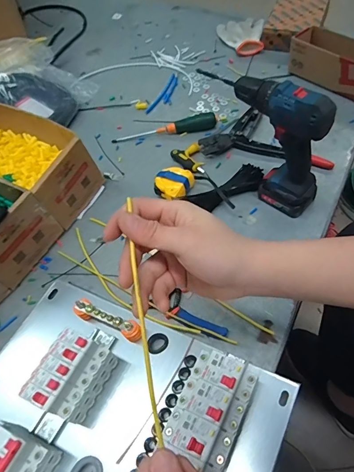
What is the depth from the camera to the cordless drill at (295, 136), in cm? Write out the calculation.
Opposite edges: (290, 81), (290, 217)
Actual size parallel to the image plane ≈ 22.6 cm
Apparent size = 217 - 81 = 136 px
Focal length ≈ 360 px
Depth = focal length * actual size / apparent size = 360 * 22.6 / 136 = 59.8 cm
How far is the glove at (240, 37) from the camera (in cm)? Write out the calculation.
Opposite edges: (216, 31), (262, 31)
Actual size parallel to the image plane ≈ 12.5 cm
Apparent size = 262 - 216 = 46 px
Depth = focal length * actual size / apparent size = 360 * 12.5 / 46 = 97.8 cm
